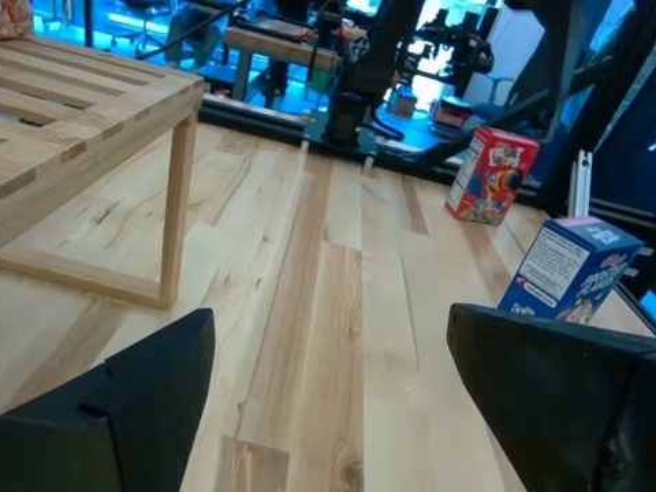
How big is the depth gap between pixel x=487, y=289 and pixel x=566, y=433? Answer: 43.2 cm
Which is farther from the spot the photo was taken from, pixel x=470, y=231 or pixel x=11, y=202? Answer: pixel x=470, y=231
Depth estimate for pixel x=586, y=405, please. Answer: 6.6 cm
